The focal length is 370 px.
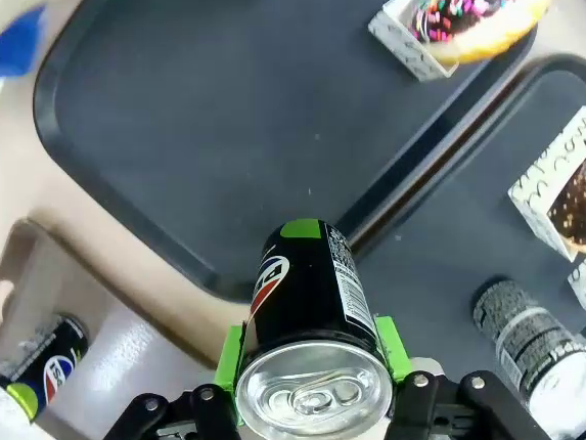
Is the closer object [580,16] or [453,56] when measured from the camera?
[453,56]

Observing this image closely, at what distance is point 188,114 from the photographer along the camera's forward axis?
0.24 m

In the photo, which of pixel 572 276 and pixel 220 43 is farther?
pixel 572 276

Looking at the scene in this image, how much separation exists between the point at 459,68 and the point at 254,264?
0.668 ft

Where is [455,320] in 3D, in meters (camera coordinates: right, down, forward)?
(0.136, 0.084, 0.283)

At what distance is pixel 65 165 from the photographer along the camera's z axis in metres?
0.24

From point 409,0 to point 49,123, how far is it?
264 mm

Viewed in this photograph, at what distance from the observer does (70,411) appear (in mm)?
348

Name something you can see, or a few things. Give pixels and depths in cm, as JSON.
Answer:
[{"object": "can", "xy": [311, 305], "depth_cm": 11.8}]

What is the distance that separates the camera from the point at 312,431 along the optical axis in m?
0.11

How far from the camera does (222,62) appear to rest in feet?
0.74

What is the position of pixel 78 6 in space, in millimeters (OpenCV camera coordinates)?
(-159, -159, 210)

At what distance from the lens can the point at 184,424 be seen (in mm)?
89

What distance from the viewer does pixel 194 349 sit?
0.30 meters

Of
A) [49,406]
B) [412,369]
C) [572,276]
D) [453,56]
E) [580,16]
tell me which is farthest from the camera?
[49,406]

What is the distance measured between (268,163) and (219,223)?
2.23 inches

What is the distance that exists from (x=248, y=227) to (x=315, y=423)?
17.1cm

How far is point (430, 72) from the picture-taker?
0.20 meters
